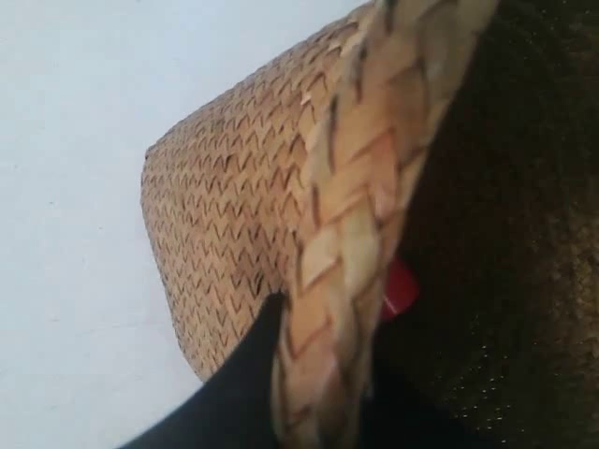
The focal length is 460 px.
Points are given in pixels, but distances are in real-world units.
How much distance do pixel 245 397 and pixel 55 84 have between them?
0.36 m

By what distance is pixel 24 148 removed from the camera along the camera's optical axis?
0.34 meters

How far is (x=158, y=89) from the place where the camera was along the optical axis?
1.278 ft

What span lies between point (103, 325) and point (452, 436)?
30.2 cm

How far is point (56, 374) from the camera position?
29.7 centimetres

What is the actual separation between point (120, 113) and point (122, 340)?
0.18 meters

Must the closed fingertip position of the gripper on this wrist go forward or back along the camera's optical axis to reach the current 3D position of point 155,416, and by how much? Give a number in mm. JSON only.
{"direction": "forward", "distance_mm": 186}

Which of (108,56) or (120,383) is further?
(108,56)

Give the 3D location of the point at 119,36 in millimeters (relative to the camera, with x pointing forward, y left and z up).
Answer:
(395, 152, 143)

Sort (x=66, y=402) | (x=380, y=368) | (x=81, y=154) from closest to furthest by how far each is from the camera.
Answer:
(x=380, y=368) < (x=66, y=402) < (x=81, y=154)

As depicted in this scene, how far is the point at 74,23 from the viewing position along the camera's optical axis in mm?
383

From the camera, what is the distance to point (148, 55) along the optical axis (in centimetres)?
39.9

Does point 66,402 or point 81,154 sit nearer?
point 66,402

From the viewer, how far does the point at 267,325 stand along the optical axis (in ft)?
0.32

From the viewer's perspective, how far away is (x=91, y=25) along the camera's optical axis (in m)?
0.39

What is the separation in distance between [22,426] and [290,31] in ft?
1.30

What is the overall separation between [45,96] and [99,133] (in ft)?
0.15

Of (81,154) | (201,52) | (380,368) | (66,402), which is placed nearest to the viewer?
(380,368)

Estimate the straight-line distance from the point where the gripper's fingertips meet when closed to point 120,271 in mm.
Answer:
249

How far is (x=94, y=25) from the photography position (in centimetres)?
38.9

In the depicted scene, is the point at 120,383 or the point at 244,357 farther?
the point at 120,383

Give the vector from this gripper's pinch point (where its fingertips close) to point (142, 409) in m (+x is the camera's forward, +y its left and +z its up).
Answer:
(0.187, 0.104, -0.104)

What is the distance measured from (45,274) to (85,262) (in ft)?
0.08

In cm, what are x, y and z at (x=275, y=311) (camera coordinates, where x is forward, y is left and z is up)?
(10.3, 0.5, -2.4)

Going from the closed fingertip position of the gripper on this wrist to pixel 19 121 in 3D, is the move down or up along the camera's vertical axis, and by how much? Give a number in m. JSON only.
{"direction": "up", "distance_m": 0.093}

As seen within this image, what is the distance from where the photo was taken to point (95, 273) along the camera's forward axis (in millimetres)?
327

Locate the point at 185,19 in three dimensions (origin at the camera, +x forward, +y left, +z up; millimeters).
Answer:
(426, 103, 169)
